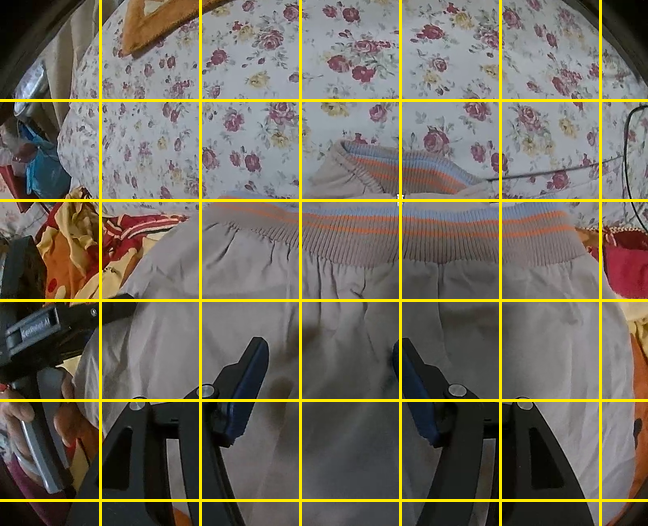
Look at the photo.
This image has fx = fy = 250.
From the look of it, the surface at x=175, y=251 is 7.1 in from the camera.
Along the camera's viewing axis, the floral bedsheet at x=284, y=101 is 8.4 in out.
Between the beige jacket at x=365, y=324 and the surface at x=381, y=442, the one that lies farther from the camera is the beige jacket at x=365, y=324.
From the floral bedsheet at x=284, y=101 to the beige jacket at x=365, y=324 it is 9.3 in.
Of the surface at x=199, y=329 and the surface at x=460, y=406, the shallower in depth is the surface at x=460, y=406.
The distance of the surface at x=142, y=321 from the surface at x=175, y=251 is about 2.6 in.
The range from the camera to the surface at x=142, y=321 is 5.7 in.
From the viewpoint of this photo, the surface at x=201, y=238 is 7.5 in away.
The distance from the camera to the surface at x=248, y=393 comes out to 3.2 in.
